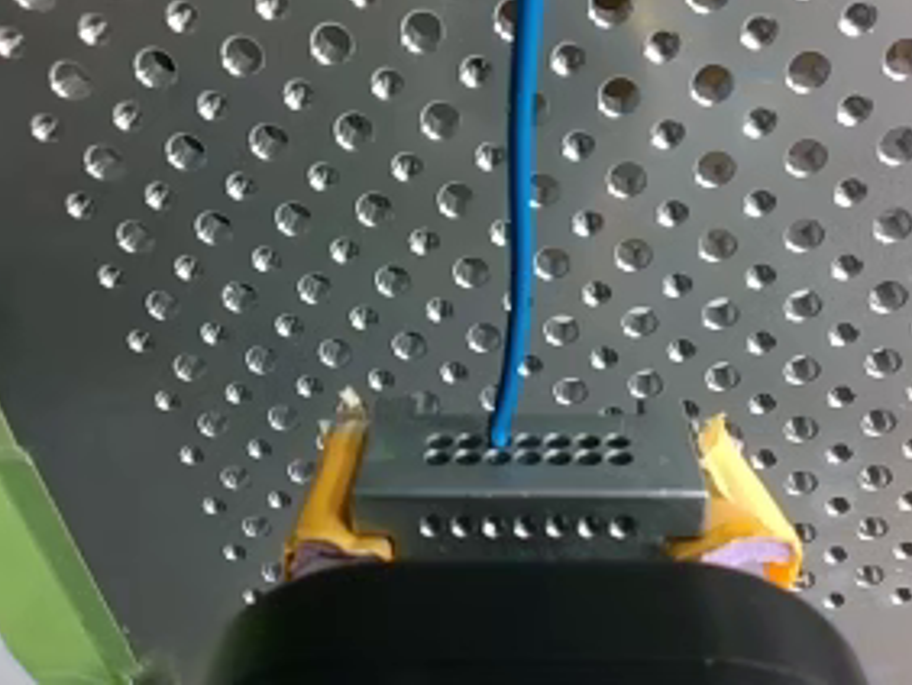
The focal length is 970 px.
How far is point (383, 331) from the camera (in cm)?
25.2
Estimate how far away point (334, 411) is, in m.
0.27
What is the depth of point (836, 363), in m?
0.25
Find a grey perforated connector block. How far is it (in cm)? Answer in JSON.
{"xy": [586, 492], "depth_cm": 11.1}
